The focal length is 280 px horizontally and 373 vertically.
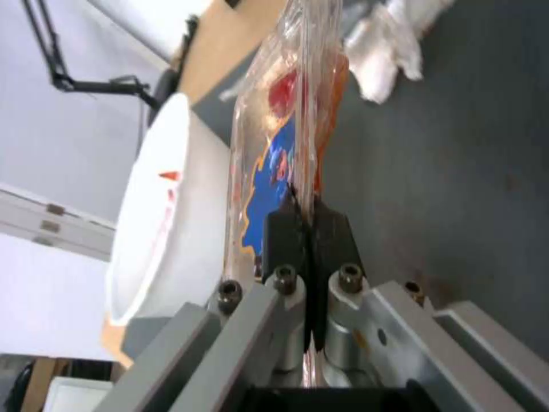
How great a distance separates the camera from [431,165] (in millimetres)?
199

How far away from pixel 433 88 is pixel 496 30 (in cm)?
4.4

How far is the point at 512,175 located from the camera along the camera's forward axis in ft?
0.53

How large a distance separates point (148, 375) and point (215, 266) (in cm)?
26.5

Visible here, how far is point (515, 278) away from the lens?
15.0 cm

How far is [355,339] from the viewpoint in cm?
9.1

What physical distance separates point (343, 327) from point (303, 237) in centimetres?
3.2

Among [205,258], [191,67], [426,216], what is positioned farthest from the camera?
[191,67]

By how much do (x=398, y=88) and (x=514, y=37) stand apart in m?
0.08

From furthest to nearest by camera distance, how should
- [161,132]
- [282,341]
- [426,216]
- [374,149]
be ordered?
[161,132]
[374,149]
[426,216]
[282,341]

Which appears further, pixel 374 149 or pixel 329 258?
pixel 374 149

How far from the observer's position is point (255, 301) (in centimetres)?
8.1

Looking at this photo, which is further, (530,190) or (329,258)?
(530,190)

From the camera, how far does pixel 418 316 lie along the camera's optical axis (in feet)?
0.24

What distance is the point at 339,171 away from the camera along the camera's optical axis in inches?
10.40

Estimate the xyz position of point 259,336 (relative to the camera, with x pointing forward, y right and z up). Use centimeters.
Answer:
(7.1, -0.4, -2.5)

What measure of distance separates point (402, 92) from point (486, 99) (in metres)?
0.06

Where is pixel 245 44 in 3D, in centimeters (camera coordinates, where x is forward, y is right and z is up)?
(52.1, -5.7, 22.9)

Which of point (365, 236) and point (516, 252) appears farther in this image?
point (365, 236)

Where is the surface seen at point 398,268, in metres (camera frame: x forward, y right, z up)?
(0.199, 0.089, -0.033)

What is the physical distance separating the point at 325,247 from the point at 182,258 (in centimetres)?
22.0

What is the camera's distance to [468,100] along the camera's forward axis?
0.624 ft

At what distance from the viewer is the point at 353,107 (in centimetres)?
27.0
